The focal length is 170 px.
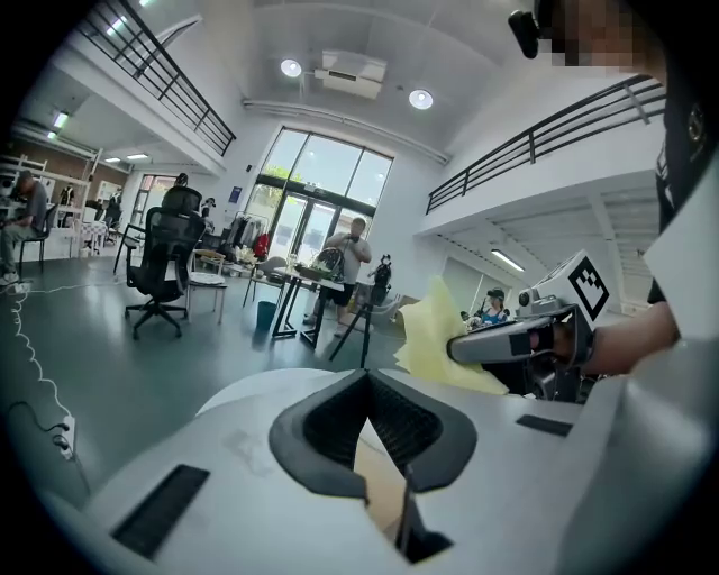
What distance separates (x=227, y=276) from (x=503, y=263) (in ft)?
23.593

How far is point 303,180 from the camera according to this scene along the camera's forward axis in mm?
4119

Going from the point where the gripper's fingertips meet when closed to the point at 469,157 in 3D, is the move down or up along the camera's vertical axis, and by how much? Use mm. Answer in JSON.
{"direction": "up", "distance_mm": 2909}

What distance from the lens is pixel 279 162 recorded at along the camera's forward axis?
3.911 meters

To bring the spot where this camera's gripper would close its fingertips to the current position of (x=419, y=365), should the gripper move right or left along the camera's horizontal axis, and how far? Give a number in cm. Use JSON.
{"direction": "right", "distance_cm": 5.6}

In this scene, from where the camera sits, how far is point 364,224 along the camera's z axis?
2254 mm

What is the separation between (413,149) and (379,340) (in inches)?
203.72

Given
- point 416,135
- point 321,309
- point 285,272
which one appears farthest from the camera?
point 416,135

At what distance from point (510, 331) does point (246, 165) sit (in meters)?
5.773

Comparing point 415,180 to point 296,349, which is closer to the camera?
point 296,349

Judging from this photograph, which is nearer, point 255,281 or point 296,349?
point 296,349

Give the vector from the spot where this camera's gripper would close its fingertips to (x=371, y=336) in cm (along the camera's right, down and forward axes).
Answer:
(13.1, 78.6, 269.7)

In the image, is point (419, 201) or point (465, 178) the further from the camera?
point (419, 201)

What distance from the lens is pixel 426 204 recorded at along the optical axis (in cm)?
436.0

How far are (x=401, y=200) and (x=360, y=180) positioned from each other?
50.99 inches

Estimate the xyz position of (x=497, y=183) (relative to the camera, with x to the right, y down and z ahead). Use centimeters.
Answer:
(201.0, -155.5, 191.7)

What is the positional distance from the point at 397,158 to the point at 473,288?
4.493 metres

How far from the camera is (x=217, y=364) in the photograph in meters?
0.974

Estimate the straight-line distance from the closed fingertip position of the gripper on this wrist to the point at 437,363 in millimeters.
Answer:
94

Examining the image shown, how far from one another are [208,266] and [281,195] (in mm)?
2621

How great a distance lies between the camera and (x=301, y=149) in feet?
12.918

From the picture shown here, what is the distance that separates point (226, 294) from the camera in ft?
7.295

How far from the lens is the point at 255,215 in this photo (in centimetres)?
399.8

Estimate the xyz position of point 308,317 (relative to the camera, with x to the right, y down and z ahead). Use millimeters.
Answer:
(-820, 456, 2458)

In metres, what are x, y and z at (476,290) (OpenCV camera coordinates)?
(3.592, 0.106, 4.783)

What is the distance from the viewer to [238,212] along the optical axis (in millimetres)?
3651

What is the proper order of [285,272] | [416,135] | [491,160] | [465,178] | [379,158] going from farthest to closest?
[379,158] > [416,135] > [465,178] > [491,160] > [285,272]
